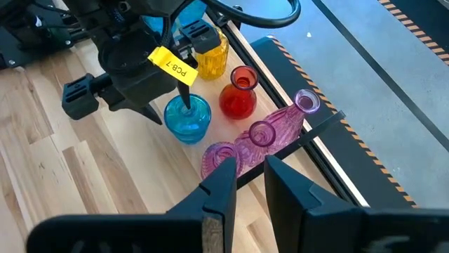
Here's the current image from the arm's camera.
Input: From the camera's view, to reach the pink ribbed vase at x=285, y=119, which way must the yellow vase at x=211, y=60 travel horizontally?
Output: Right
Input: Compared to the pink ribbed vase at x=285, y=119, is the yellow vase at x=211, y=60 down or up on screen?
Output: Up
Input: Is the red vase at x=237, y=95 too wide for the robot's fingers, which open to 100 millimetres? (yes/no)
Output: No
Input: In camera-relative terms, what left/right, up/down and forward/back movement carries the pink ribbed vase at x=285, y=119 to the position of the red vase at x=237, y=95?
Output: 68 millimetres to the left / 42 millimetres up / 47 millimetres forward
